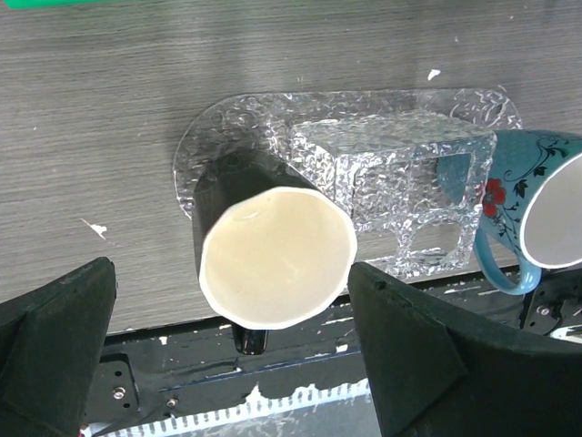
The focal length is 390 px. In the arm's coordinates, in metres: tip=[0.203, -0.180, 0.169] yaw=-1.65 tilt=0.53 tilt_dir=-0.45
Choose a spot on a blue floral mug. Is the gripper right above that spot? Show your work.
Blue floral mug: pixel (556, 206)
Where the gripper would land: (212, 223)
Error right in the image ≈ 0.253 m
Error up in the image ≈ -0.022 m (as if seen from straight overhead; perspective puts the point's pixel above the landing spot)
Image right, in the arm's axes = (cos(yaw), sin(yaw)) = (cos(-1.65), sin(-1.65)) = (-0.079, -0.997)
Image up, in the arm's axes = (-sin(yaw), cos(yaw)) = (0.997, -0.079)
Move = error right × image right + error up × image up = 0.253 × (-0.079, -0.997) + (-0.022) × (0.997, -0.079) = (-0.042, -0.251) m
Target = tip + move = (0.203, -0.180) + (-0.042, -0.251) = (0.161, -0.431) m
Length of the move = √((-0.042)² + (-0.251)²) = 0.254 m
Lined up (within 0.02 m)? 0.254 ≥ 0.02, so no
